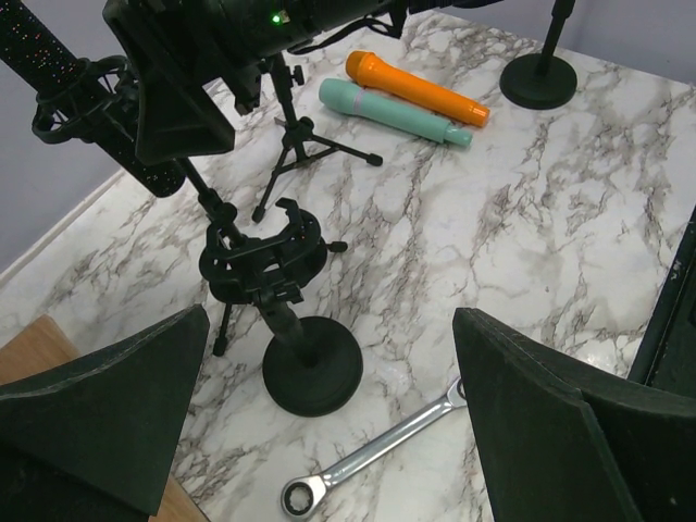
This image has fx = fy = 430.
Input: Any idea how far the ratchet wrench near (302,494) is from the tripod stand near (298,129)? A rough figure will do.
Output: The distance of the ratchet wrench near (302,494) from the tripod stand near (298,129) is about 42 cm.
Input: Which one's nearer, the round-base stand near (315,390) or the tripod stand near (298,129)?
Output: Comparing the round-base stand near (315,390) with the tripod stand near (298,129), the nearer to the camera is the round-base stand.
Input: How far does the microphone near (339,95) extend at its longest? A rough figure will do.
Output: At its longest, the microphone near (339,95) measures roughly 24 cm.
Input: Edge to edge, how wide is the microphone near (339,95)? A rough figure will do.
Output: The span of the microphone near (339,95) from edge to edge is 4 cm.
